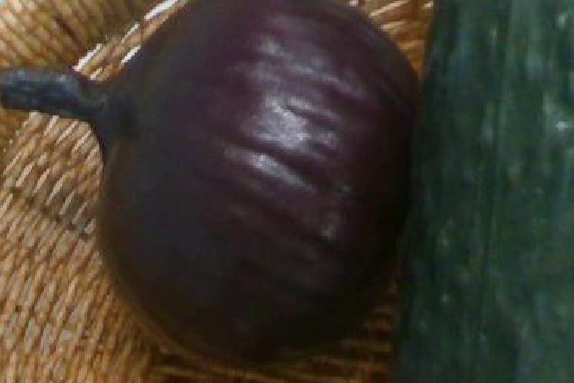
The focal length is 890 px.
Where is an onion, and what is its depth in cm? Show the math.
Position in the image: (252, 131)
Edges: (179, 10), (306, 351)
Size in pixels = √((306 - 179)² + (351 - 10)²) = 364 px
True size ≈ 7.2 cm
Depth = focal length · true size / size in pixels = 890 · 7.2 / 364 = 17.6 cm
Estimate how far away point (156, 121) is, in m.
0.167
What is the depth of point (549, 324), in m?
0.136
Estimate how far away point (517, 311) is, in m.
0.137
